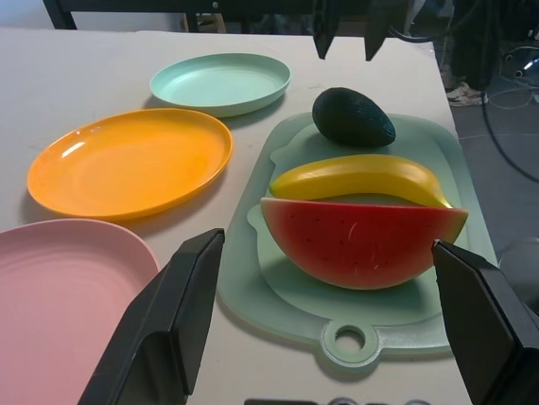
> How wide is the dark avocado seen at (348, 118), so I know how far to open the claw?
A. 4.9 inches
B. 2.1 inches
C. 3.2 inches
B.
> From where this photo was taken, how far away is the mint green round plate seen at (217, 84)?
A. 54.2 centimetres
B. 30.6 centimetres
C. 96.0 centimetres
A.
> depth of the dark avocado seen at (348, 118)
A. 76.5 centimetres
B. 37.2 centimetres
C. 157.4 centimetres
B.
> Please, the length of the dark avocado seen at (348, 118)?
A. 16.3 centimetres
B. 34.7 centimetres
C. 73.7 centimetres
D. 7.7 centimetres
D.
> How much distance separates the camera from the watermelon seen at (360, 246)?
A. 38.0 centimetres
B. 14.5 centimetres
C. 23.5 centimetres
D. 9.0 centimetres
C.
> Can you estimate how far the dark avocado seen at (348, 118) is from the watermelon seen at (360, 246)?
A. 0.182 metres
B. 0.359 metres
A.
